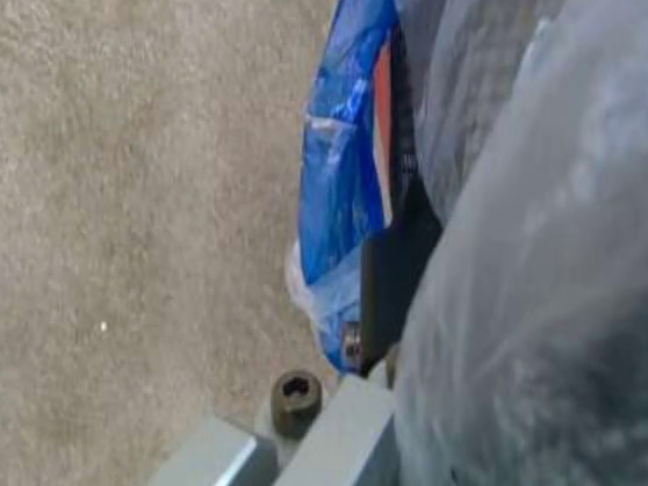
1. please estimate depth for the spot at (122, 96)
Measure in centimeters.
Close to 33.6 centimeters.
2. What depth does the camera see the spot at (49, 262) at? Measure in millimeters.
Roughly 329 millimeters.
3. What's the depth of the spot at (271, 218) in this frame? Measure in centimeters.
Looks like 35.1 centimeters.
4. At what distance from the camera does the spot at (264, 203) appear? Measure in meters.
0.351 meters, roughly.
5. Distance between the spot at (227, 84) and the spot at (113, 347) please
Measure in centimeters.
Around 13.2 centimeters, point to point.
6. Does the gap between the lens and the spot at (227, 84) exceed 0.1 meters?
yep
